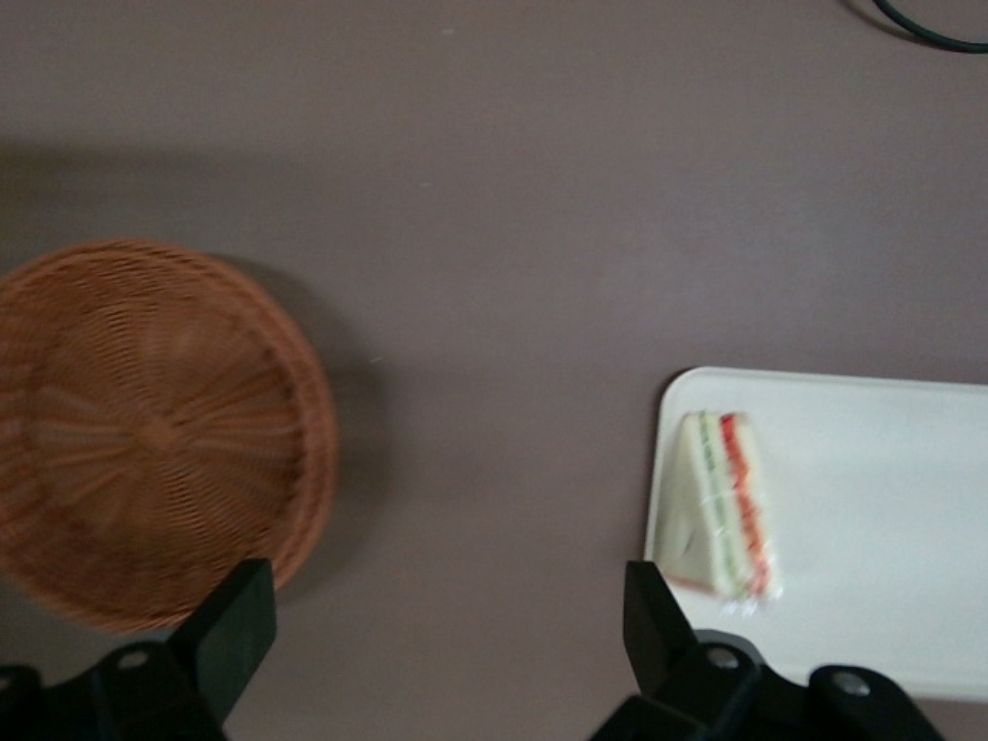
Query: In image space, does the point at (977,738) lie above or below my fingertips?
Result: The point at (977,738) appears below the fingertips in the camera image.
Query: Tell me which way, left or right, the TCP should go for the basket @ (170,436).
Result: Going by the photo, left.
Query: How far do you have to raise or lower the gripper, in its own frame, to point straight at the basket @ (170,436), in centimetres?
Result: Go 4.3 cm down.
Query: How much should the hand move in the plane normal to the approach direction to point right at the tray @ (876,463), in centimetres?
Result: You'd move 31.9 cm right and 6.9 cm down.
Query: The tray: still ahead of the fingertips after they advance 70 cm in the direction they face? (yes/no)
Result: no
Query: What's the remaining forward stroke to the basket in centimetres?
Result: It's 30.2 cm.
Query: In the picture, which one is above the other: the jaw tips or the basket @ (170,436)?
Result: The basket @ (170,436) appears above the jaw tips in the picture.
